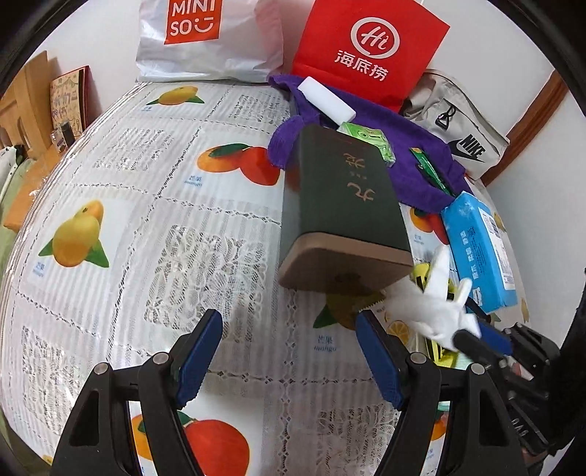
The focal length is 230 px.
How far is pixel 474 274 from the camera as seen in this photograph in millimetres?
205

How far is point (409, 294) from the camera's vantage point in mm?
164

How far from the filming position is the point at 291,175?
0.553 ft

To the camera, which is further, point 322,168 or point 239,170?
point 239,170

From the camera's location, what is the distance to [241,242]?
0.167m

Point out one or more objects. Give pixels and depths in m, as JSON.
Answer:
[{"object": "blue wipes pack", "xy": [475, 249], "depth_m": 0.204}, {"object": "dark green box", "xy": [340, 205], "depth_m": 0.127}]

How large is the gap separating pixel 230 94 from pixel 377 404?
40.6 cm

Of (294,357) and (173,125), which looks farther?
(173,125)

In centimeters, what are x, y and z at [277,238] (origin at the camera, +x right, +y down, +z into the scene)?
(-1.0, -1.3, 17.7)

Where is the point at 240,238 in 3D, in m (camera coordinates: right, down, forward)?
(-0.037, -0.012, 0.168)

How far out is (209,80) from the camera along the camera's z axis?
27.2 cm

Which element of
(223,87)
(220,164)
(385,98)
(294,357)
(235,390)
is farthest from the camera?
(385,98)

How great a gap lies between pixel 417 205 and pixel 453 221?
2.44 inches

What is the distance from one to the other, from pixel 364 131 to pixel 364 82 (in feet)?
0.586

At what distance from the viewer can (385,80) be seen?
29.0cm

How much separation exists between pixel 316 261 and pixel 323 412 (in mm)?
107

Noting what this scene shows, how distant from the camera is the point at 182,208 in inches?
6.48

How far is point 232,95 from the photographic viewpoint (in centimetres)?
26.1
